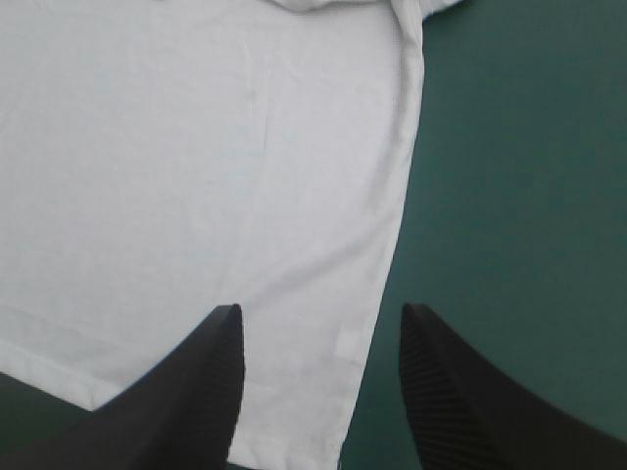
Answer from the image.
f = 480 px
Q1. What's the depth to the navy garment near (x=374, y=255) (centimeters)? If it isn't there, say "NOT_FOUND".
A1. NOT_FOUND

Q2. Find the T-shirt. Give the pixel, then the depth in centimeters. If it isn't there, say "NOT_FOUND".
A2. (x=197, y=147), 42.7 centimetres

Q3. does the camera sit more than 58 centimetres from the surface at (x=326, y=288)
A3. No.

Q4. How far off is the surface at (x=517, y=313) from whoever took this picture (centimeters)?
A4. I'd estimate 35.9 centimetres.

